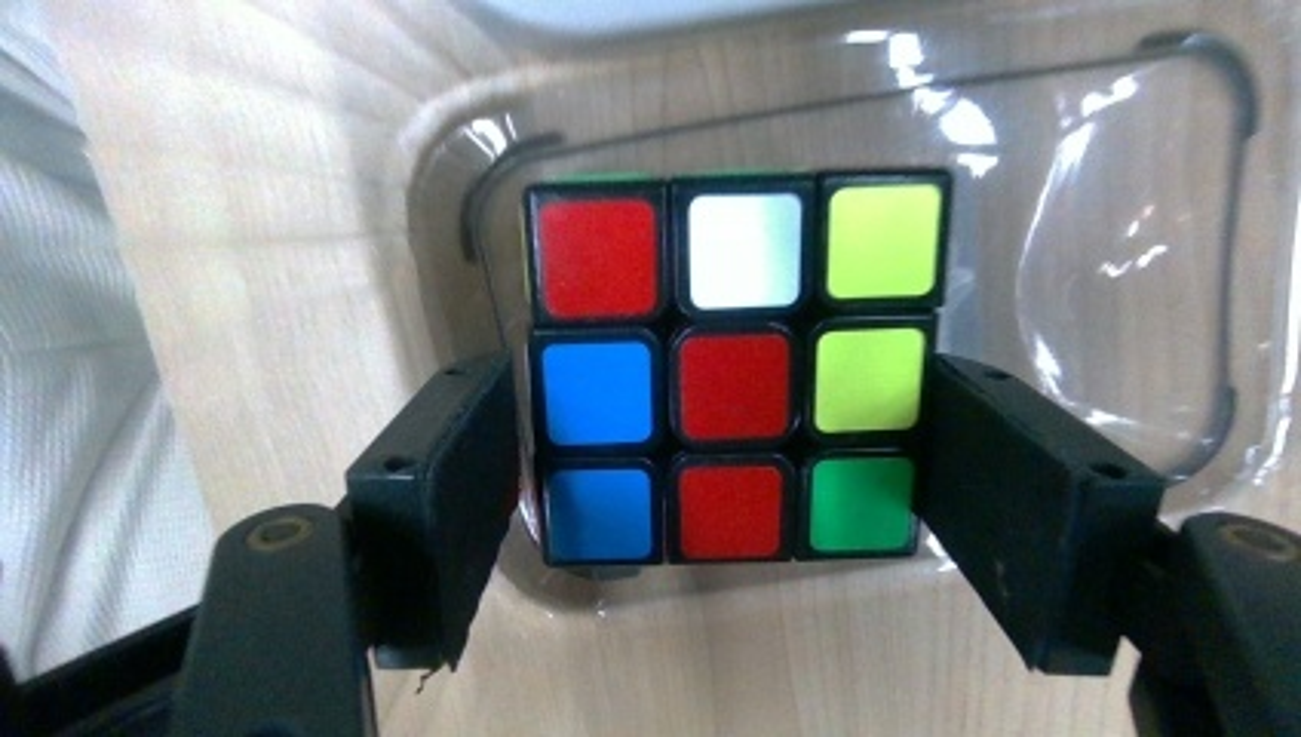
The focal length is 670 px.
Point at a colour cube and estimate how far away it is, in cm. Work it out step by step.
Location: (737, 293)
Endpoints: (736, 175), (746, 559)
Apparent size = sqrt((746 - 736)^2 + (559 - 175)^2) = 384 px
Physical size: about 5.5 cm
Distance from the camera = focal length * physical size / apparent size = 670 * 5.5 / 384 = 9.6 cm
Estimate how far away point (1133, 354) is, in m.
0.159
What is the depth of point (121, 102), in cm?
13.6
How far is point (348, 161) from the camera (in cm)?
14.1
